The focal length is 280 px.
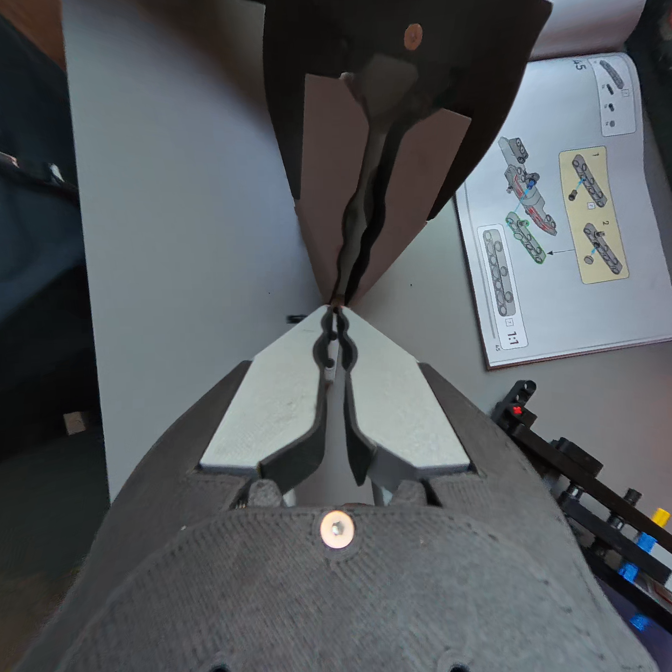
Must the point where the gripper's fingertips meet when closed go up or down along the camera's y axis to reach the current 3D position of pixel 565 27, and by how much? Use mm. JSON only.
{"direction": "up", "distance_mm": 178}

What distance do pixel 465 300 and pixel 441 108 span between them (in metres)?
0.106

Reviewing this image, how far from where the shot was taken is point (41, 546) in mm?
228

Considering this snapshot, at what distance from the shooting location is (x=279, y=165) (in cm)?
18.2

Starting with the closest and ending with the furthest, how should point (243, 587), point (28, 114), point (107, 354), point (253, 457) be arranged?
point (243, 587)
point (253, 457)
point (107, 354)
point (28, 114)

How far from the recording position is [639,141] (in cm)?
18.3

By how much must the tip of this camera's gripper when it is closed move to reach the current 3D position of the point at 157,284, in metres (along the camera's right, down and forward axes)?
(-0.110, -0.018, 0.021)

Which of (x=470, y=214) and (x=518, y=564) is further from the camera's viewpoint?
(x=470, y=214)

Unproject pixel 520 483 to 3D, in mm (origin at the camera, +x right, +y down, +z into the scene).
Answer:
(40, 32, 61)

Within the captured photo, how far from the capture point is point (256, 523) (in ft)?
0.165

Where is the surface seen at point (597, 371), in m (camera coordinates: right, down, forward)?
(0.164, 0.022, 0.176)

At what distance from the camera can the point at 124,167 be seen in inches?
7.04

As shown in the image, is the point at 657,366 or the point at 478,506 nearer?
the point at 478,506

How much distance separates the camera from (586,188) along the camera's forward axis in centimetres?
18.3

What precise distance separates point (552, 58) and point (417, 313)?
19.4cm

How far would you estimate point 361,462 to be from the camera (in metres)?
0.074

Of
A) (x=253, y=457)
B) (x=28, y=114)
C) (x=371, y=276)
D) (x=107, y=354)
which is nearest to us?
(x=253, y=457)

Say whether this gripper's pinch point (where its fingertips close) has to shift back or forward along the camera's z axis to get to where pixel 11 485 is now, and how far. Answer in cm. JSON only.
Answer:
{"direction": "forward", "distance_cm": 8.2}

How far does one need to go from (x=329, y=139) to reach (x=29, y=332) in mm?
271

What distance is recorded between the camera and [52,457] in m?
0.238

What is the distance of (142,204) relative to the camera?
0.582 feet

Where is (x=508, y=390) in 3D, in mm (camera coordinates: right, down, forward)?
(107, 34, 174)

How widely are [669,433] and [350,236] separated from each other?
23.1 cm

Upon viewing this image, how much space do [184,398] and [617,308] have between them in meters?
0.274

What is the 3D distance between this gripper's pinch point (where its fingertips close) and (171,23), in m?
0.224

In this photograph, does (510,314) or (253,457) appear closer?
(253,457)

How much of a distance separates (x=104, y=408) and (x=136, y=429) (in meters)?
0.023
